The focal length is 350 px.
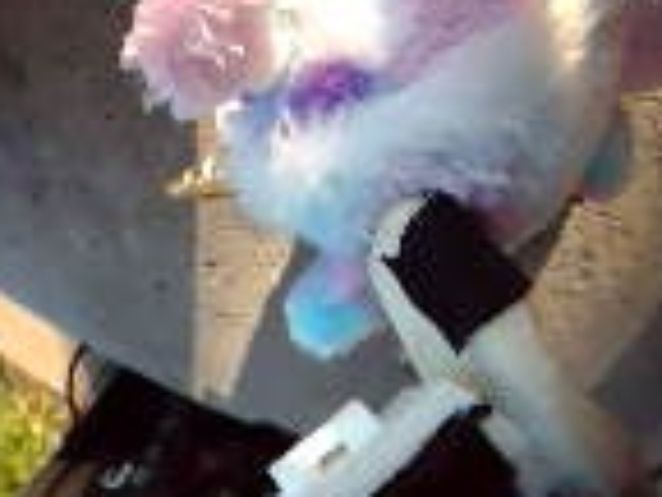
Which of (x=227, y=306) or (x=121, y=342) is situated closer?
(x=227, y=306)

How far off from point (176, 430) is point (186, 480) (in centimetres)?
7.1

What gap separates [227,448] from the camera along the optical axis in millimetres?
406

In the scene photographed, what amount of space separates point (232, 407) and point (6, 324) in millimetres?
1656

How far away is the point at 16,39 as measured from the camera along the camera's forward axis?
0.098 meters

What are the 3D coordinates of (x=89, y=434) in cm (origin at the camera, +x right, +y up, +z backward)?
(-20.4, -18.4, -25.0)

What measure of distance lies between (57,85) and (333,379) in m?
0.213

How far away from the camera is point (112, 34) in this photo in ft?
0.338

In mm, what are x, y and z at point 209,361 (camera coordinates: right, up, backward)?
(-73, -73, -210)

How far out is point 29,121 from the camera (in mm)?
123

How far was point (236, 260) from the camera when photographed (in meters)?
0.161

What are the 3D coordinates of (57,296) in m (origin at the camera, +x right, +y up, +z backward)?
(-0.193, -0.040, -0.200)

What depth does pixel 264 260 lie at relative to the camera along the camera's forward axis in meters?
0.160

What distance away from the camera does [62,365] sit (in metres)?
1.217

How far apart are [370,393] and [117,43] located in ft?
0.723

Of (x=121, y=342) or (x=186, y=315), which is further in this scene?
(x=121, y=342)

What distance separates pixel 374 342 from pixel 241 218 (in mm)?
92

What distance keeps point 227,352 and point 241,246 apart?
80 millimetres

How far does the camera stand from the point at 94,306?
0.646ft

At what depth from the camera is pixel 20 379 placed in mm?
1429
